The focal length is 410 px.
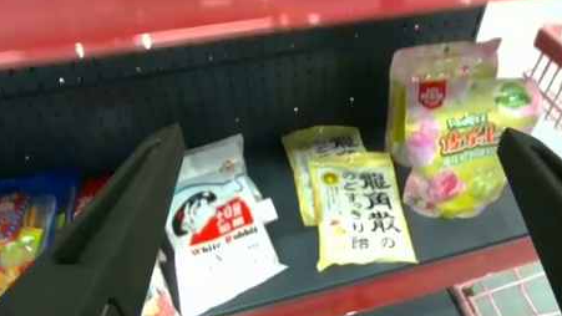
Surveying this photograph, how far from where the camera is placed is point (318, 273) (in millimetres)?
529

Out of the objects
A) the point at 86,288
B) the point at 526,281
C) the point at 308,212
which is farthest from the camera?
the point at 526,281

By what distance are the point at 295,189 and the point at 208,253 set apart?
0.168 m

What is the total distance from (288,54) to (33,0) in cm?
42.9

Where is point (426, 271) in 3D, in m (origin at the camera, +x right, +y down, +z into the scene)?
(0.197, 0.154, 0.535)

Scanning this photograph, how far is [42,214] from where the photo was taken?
584 millimetres

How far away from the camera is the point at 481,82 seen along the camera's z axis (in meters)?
0.490

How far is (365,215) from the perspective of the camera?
55.6 centimetres

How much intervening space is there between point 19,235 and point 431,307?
0.775 meters

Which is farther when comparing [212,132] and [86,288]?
[212,132]

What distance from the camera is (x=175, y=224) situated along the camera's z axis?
540mm

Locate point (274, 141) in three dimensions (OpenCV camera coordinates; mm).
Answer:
(-9, -28, 703)

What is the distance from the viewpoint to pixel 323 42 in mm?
605

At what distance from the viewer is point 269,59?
0.604 m

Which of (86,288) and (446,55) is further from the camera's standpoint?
(446,55)

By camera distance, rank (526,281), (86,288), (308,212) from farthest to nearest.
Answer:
(526,281) > (308,212) > (86,288)

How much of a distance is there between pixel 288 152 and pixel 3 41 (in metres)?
0.488

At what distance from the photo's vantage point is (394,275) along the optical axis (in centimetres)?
52.6

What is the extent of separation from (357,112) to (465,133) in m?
0.234

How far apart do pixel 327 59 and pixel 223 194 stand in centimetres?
25.7

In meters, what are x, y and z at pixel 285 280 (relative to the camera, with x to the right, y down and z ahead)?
(0.007, 0.158, 0.524)

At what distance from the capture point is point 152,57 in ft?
1.850

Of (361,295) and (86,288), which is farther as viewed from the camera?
(361,295)
